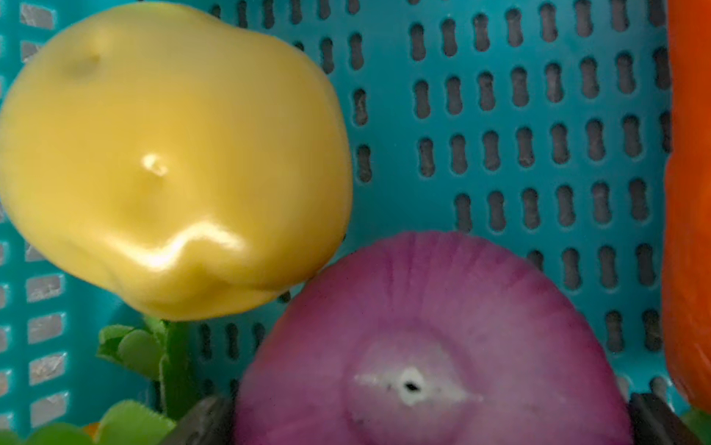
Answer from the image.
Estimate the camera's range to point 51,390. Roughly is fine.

roughly 16 centimetres

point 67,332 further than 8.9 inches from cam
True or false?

false

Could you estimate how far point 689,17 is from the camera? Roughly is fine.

roughly 9 centimetres

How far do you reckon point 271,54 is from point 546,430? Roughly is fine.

roughly 9 centimetres

